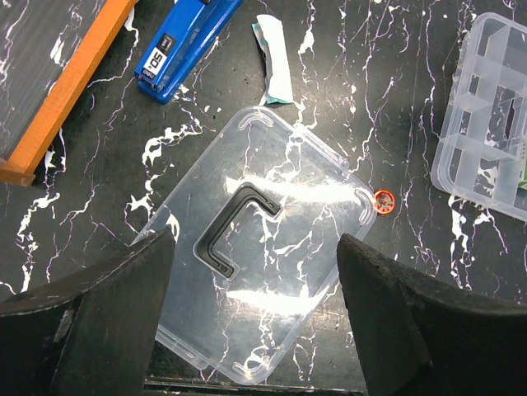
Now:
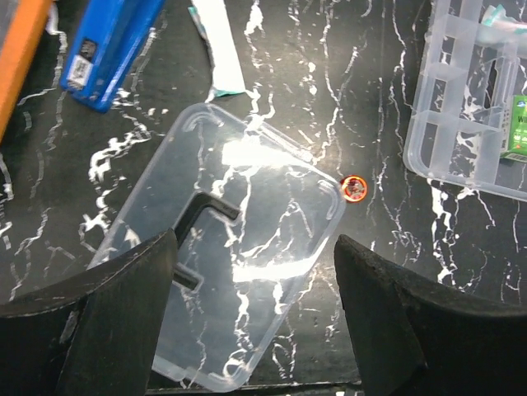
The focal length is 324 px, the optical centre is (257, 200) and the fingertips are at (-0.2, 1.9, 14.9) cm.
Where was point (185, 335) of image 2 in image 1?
[212, 325]
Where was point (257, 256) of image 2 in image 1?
[288, 255]
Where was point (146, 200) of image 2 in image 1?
[191, 188]
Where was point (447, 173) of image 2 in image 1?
[470, 191]
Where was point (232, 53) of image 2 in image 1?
[286, 67]
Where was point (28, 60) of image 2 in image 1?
[107, 48]
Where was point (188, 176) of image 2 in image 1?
[234, 171]
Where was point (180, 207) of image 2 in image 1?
[224, 198]
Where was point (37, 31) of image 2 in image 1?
[119, 25]
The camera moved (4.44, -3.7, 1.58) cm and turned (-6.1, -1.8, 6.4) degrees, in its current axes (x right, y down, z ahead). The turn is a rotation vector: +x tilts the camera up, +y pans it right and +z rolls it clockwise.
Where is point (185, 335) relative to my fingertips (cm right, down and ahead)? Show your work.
In image 1: (212, 325)
Lens distortion: small
Corrected for the turn = (212, 325) rotated by (6.1, 1.8, -6.4) degrees = (235, 290)
Disparity in x = 235 - 185 = 50 px
Pixels from centre = 235 - 257 = -22 px
Depth = (focal length * move right - pixels from centre * move ahead) / disparity = (324 * 4.44 - (-22) * 1.58) / 50 = (1438.56 - (-34.76)) / 50 = 1473.32 / 50 = 29.5 cm
Right of the camera = (x - centre x) * depth / focal length = (185 - 257) * 29.5 / 324 = -6.6 cm
Down from the camera = (y - centre y) * depth / focal length = (335 - 200) * 29.5 / 324 = 12.3 cm
Offset = (right, down, depth) - fingertips = (-6.6, 12.3, 29.5) - (-0.2, 1.9, 14.9) = (-6.4, 10.4, 14.6) cm
Between the fingers? no
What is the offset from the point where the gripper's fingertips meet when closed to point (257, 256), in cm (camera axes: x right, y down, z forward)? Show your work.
In image 1: (288, 255)
Lens distortion: small
Corrected for the turn = (288, 255) rotated by (6.1, 1.8, -6.4) degrees = (302, 216)
Disparity in x = 302 - 257 = 45 px
Pixels from centre = 302 - 257 = 45 px
Depth = (focal length * move right - pixels from centre * move ahead) / disparity = (324 * 4.44 - 45 * 1.58) / 45 = (1438.56 - 71.1) / 45 = 1367.46 / 45 = 30.4 cm
Right of the camera = (x - centre x) * depth / focal length = (257 - 257) * 30.4 / 324 = 0.0 cm
Down from the camera = (y - centre y) * depth / focal length = (256 - 200) * 30.4 / 324 = 5.3 cm
Offset = (right, down, depth) - fingertips = (0.0, 5.3, 30.4) - (-0.2, 1.9, 14.9) = (0.2, 3.4, 15.5) cm
Between the fingers? no
